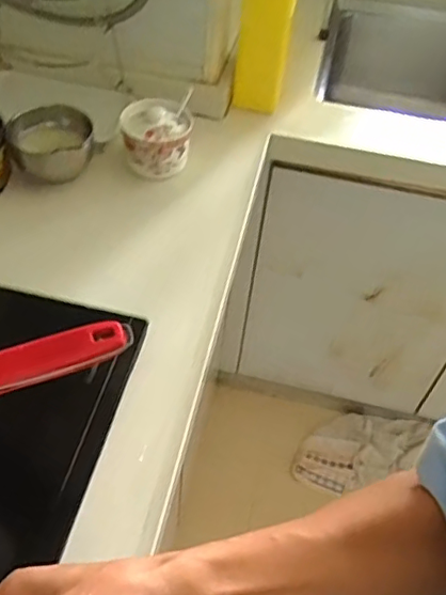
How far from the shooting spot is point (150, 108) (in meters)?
0.849

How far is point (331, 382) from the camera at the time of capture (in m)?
1.450

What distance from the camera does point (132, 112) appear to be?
0.855 m

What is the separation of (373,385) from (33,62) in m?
0.972

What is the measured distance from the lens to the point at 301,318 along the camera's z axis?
129.6cm

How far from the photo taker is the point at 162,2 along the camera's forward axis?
33.38 inches

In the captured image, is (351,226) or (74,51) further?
(351,226)

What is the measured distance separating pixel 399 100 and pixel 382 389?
0.634 meters

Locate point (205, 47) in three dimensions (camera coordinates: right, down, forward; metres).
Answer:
(-0.026, -0.356, 0.898)

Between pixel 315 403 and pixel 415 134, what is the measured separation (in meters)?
0.760

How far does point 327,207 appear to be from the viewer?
3.518 ft

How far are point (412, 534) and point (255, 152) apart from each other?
76.8 centimetres

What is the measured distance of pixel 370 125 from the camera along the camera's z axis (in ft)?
3.375

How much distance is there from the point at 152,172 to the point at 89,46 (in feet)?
0.691

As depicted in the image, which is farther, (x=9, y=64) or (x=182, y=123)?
(x=9, y=64)

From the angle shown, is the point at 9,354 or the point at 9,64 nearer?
the point at 9,354

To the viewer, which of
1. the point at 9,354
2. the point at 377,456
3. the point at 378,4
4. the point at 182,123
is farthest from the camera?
the point at 377,456

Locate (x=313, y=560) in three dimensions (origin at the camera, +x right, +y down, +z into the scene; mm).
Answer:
(50, 145, 331)

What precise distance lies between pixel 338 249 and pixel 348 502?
32.32 inches

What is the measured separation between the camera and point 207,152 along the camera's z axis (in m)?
1.000

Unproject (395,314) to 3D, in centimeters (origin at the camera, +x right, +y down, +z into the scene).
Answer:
(33.7, 3.6, 121.4)

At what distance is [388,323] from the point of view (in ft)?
4.066

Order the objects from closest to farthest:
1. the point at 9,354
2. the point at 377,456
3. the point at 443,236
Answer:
the point at 9,354, the point at 443,236, the point at 377,456
